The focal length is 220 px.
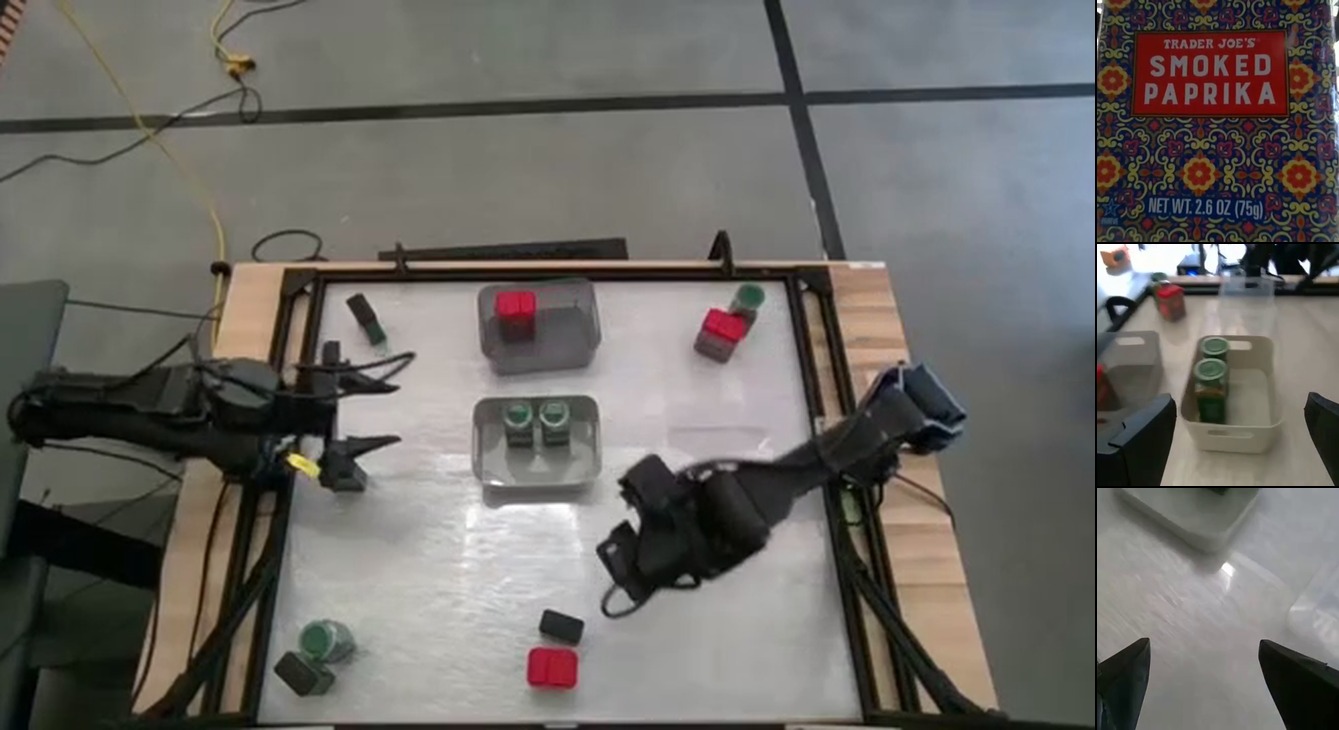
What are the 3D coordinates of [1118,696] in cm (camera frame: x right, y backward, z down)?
(-3.1, -6.3, 2.7)

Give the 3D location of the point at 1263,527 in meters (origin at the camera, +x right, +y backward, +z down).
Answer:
(0.058, -0.296, -0.107)

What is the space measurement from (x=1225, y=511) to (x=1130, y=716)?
0.277 meters

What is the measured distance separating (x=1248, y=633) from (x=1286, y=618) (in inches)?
2.07

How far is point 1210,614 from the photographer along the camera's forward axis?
0.284 meters

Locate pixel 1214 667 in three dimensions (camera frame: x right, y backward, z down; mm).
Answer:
(-6, -281, 76)

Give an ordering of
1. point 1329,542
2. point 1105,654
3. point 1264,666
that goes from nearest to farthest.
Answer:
point 1264,666 → point 1105,654 → point 1329,542

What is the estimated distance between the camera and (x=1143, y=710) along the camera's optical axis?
10.63 inches

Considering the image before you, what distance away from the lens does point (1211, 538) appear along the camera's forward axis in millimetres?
265

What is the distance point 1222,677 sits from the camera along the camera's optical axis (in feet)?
0.922

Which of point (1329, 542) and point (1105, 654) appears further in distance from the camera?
point (1329, 542)

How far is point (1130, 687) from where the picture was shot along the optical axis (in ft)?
0.237

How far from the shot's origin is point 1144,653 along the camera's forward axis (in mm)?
87

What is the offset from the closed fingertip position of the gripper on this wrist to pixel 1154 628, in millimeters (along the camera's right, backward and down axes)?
(-76, -168, 7)

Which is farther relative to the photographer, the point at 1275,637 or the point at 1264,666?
the point at 1275,637

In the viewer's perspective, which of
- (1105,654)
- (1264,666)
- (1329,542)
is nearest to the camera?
(1264,666)

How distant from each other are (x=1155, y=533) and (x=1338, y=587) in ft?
0.808

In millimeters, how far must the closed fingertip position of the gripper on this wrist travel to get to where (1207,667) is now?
180

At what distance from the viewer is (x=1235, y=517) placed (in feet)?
0.950

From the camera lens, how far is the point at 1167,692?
0.274 metres

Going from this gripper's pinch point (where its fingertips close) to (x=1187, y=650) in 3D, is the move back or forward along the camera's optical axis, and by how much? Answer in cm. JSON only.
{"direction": "forward", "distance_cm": 17.0}

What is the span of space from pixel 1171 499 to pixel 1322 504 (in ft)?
0.650

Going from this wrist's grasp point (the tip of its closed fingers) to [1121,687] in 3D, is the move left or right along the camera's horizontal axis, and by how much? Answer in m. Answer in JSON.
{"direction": "left", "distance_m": 0.023}

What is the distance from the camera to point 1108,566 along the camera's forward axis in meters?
0.277

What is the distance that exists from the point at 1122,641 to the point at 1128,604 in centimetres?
5.1

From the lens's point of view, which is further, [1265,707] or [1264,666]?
[1265,707]

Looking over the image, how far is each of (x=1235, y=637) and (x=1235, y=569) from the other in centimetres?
8.8
